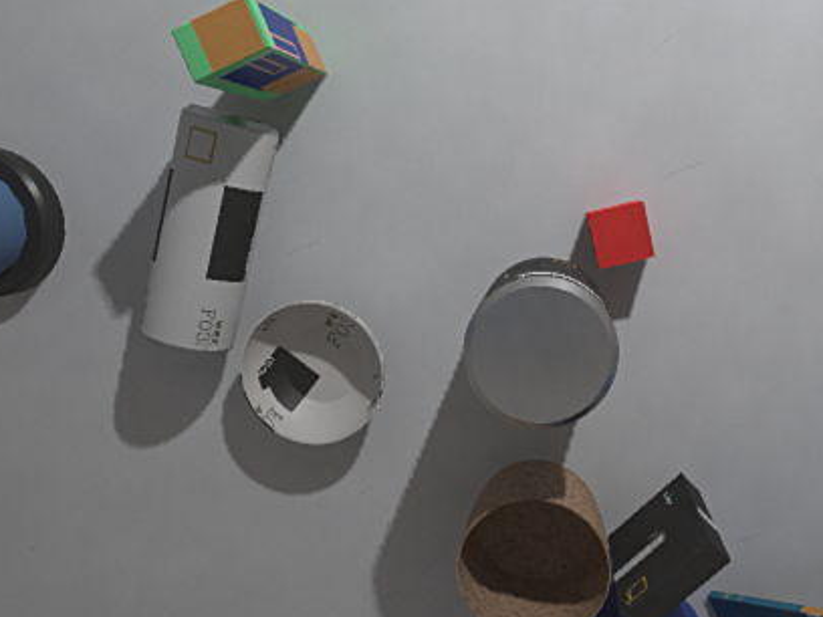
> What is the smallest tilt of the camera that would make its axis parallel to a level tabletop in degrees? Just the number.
77
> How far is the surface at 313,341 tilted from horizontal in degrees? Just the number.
0
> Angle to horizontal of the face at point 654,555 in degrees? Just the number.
90
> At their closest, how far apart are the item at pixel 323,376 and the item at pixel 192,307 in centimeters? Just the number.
0.7
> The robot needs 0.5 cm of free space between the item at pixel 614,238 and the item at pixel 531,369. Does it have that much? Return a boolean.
True
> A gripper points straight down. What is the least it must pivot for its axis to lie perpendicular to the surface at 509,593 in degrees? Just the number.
87
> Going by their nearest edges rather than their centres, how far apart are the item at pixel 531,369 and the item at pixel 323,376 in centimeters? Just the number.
5.8
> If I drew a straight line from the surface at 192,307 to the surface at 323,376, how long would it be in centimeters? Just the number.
9.1
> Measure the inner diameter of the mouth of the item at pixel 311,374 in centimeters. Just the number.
8.3
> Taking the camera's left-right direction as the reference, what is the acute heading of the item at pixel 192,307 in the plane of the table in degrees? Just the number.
76
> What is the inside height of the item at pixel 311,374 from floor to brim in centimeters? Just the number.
2.6
